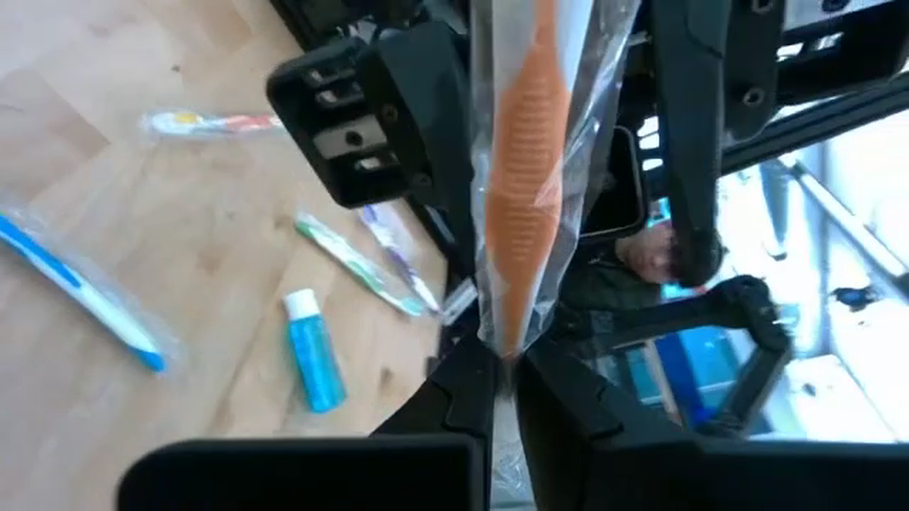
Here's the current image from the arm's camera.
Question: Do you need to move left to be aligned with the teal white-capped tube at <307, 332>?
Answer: yep

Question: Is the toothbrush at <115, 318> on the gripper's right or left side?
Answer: left

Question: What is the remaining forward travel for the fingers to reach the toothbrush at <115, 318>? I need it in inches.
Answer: 4.3 inches

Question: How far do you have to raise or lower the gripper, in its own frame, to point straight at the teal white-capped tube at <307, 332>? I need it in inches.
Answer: down 4.4 inches

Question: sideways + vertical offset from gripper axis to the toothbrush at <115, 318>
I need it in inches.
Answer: left 7.3 inches and down 2.0 inches

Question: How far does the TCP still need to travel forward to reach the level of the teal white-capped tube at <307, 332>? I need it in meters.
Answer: 0.204 meters

